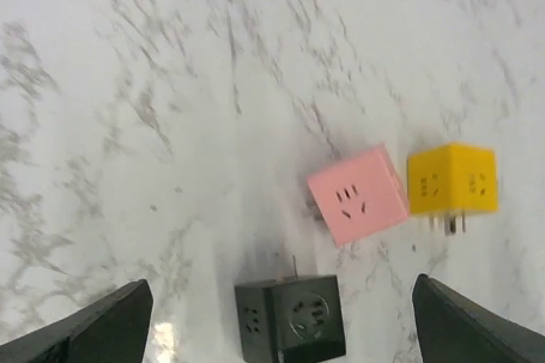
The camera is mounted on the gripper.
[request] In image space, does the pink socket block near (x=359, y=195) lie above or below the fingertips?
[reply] Above.
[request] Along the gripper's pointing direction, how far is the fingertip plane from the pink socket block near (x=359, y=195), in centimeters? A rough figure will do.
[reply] 16 cm.
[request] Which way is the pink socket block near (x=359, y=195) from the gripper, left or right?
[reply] Right.
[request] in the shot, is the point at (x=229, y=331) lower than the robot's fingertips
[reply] Yes.
